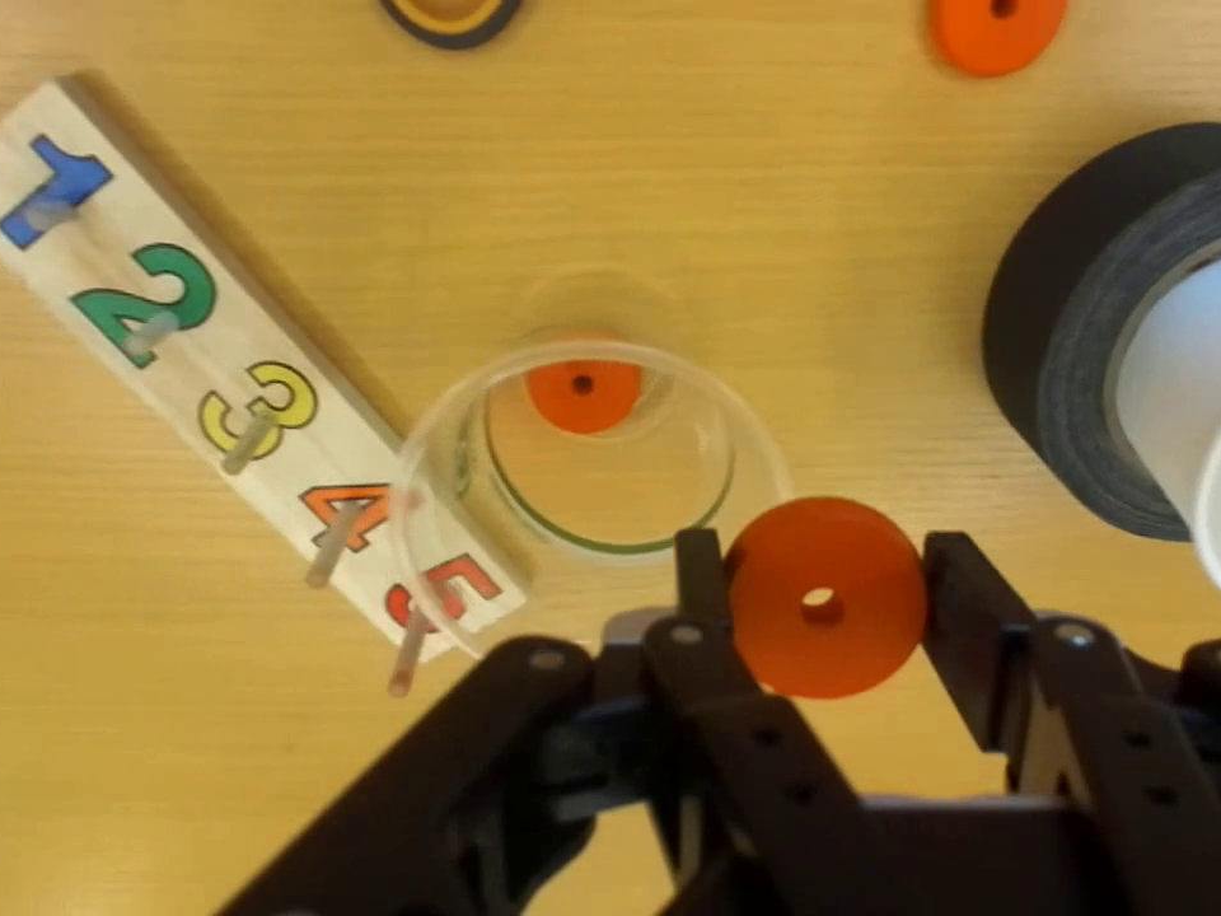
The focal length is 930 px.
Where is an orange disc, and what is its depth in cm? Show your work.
Pixel: (824, 649)
Edges: (814, 496), (841, 698)
Apparent size = √((841 − 814)² + (698 − 496)²) = 204 px
Physical size ≈ 3.6 cm
Depth = focal length × physical size / apparent size = 930 × 3.6 / 204 = 16.4 cm
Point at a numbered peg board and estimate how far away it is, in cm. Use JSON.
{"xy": [145, 299], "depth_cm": 28.5}
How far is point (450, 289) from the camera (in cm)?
29.9
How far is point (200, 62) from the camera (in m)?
0.27
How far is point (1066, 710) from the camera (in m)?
0.10
